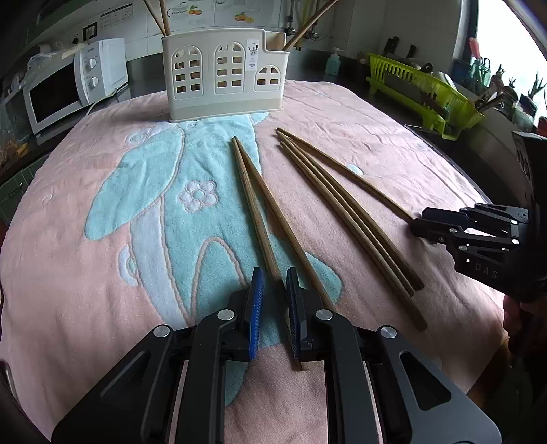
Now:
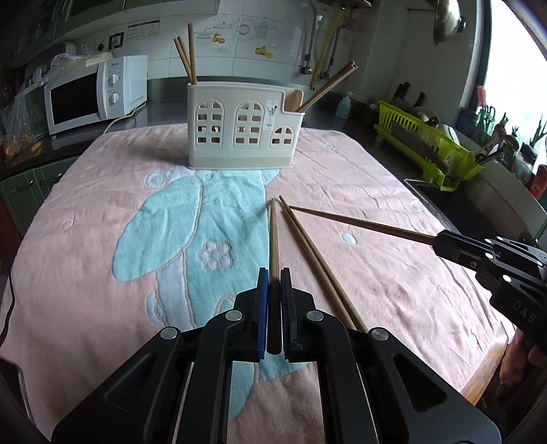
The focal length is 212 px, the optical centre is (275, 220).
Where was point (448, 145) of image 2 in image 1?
[445, 91]
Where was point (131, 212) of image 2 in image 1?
[108, 171]
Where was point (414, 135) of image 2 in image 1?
[409, 83]
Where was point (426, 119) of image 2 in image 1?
[419, 67]
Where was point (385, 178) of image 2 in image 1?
[385, 119]
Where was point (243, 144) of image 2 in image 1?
[226, 88]
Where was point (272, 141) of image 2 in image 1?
[258, 81]
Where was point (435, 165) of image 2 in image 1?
[434, 111]
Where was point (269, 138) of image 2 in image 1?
[253, 78]
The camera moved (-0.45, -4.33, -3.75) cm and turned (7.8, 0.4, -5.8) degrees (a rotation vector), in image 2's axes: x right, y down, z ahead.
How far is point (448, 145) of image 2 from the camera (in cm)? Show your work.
In image 1: (445, 91)
Lens distortion: too large to triangulate
Estimated depth ≈ 48.0 cm
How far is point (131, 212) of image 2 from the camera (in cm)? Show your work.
In image 1: (108, 171)
Lens distortion: too large to triangulate
Estimated depth ≈ 23.5 cm
